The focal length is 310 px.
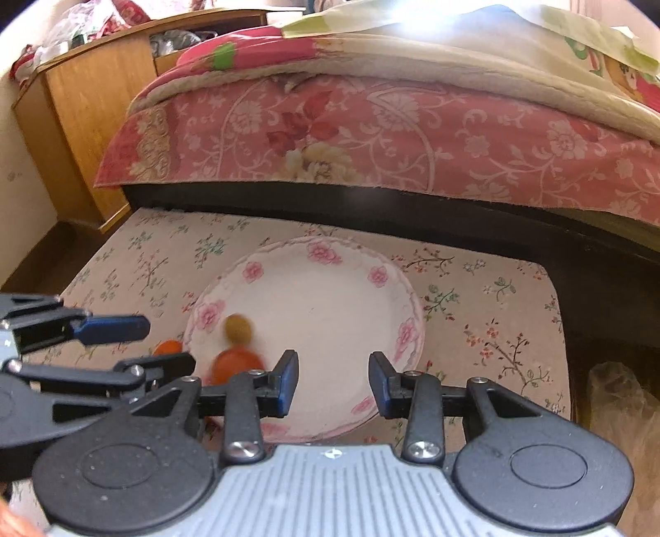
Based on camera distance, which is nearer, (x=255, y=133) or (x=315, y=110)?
(x=315, y=110)

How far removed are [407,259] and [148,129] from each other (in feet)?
1.308

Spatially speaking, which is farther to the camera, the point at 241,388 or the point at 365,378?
the point at 365,378

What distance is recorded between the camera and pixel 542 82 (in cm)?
17.8

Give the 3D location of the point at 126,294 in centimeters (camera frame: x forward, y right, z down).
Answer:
(30.3, -24.2, 0.9)

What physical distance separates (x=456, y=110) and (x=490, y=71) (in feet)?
0.176

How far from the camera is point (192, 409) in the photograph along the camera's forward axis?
70mm

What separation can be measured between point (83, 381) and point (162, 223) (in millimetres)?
352

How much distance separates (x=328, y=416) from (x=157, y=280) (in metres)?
0.253

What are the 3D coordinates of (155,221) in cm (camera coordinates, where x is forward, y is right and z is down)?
(39.5, -26.1, -9.7)

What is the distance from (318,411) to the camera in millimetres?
196

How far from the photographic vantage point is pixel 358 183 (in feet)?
0.965

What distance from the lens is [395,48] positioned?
211 millimetres

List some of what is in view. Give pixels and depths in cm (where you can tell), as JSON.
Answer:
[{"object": "orange fruit", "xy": [167, 347]}, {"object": "small yellow-brown fruit", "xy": [237, 327], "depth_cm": 22.6}, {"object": "red tomato", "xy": [237, 364], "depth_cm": 20.2}, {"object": "wooden cabinet", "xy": [83, 124]}, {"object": "clear plastic bag", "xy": [619, 405]}, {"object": "floral mat", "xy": [495, 331], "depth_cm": 22.9}]

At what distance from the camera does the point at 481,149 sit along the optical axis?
23.1 cm

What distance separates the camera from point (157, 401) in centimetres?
7.3

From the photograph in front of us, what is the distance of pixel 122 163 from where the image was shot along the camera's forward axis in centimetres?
36.3

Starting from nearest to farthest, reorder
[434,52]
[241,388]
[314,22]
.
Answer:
[241,388], [434,52], [314,22]
